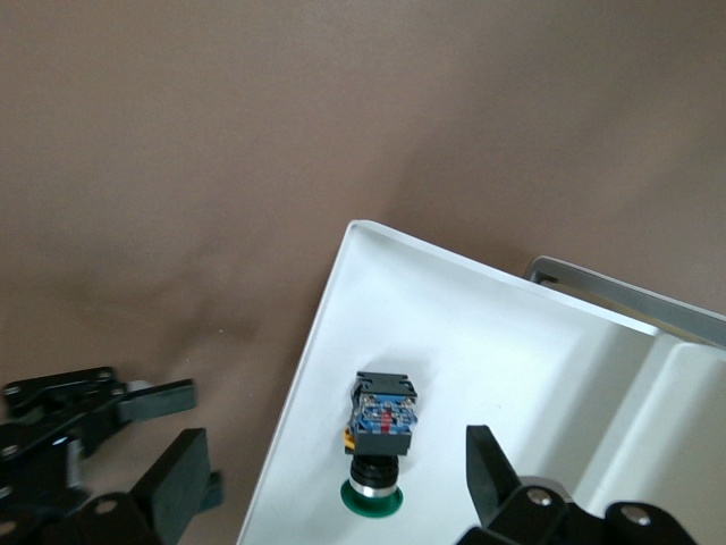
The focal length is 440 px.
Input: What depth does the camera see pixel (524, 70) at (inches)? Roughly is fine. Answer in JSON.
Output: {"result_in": 12}
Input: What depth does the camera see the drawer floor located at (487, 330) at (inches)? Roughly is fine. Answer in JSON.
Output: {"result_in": 11}
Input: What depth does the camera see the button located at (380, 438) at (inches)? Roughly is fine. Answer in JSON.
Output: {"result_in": 10}
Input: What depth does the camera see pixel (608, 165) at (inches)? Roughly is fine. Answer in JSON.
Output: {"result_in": 13}
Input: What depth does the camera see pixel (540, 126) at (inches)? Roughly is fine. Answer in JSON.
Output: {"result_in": 13}
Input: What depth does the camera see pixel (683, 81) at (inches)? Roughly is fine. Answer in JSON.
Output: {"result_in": 13}
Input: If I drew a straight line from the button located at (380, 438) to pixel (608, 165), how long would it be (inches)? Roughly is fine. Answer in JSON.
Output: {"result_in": 11}
